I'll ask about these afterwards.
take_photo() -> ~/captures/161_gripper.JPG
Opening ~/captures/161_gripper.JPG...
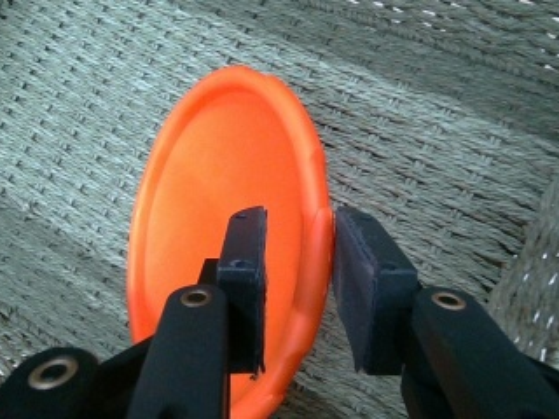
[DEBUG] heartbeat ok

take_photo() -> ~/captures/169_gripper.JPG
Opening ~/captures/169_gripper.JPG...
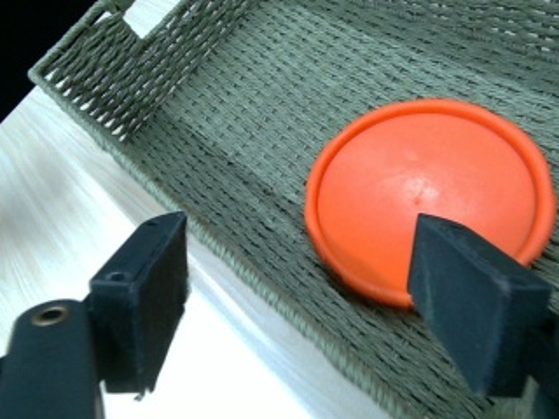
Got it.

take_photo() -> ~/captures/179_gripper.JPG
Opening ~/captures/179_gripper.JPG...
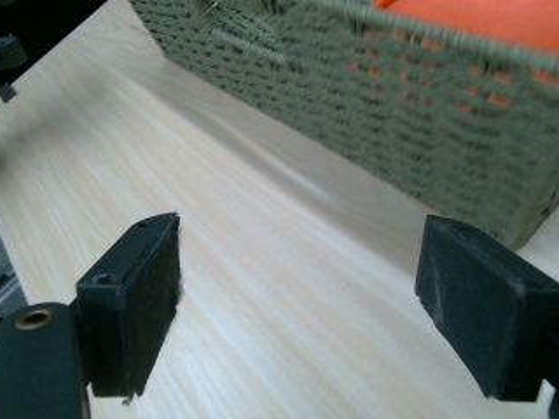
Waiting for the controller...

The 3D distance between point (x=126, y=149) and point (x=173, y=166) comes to 70mm.
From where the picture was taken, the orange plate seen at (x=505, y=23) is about 253mm away.
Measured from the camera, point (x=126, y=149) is 361mm away.
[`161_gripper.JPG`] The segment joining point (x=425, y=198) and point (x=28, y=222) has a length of 238mm.
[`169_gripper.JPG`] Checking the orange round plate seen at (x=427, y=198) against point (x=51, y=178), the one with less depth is the orange round plate seen at (x=427, y=198).
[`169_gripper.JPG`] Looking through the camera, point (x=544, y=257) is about 233mm away.
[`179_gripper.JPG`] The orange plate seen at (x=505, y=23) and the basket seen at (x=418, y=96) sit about 143mm from each other.
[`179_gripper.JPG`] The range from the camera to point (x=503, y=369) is 72mm.
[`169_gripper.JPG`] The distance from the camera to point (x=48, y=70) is 294mm.
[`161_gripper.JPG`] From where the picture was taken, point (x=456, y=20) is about 189mm away.
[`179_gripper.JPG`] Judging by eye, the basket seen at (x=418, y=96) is 166mm from the camera.
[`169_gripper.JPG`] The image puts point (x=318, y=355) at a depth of 254mm.
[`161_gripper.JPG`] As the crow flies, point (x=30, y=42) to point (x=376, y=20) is 235mm.
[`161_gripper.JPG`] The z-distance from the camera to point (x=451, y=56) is 207mm.
